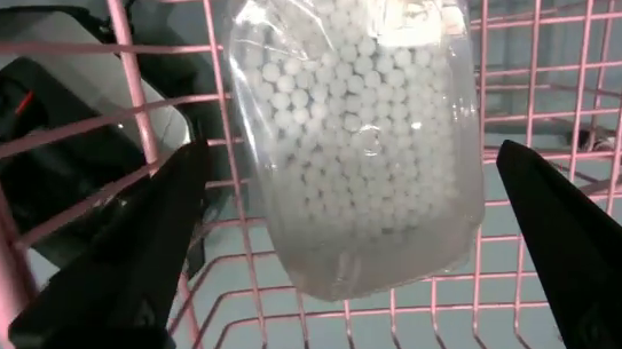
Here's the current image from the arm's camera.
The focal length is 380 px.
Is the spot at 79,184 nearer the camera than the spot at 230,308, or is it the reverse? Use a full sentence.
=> In the depth comparison of the spot at 79,184 and the spot at 230,308, the closer one is the spot at 79,184.
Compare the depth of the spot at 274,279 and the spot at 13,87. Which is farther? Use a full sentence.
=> Measured from the camera, the farther of the spot at 274,279 and the spot at 13,87 is the spot at 274,279.
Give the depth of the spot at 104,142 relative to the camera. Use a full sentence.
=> Measured from the camera, the spot at 104,142 is 62.1 cm away.
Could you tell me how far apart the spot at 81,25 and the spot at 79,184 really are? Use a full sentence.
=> Between the spot at 81,25 and the spot at 79,184, the distance is 25.7 cm.
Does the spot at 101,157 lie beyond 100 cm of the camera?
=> No.
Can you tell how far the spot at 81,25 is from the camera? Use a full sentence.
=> The z-distance from the camera to the spot at 81,25 is 55.5 cm.
